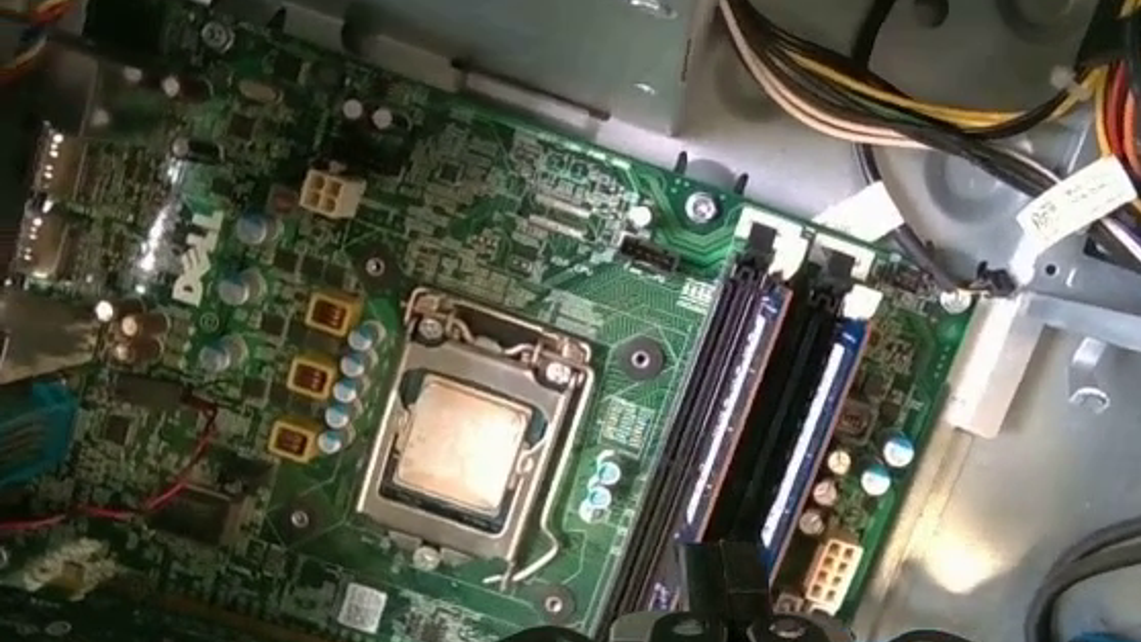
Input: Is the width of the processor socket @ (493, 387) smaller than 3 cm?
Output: no
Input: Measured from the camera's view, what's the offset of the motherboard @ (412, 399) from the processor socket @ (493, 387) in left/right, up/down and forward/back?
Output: 2.3 cm to the left, 0.4 cm down, 0.3 cm forward
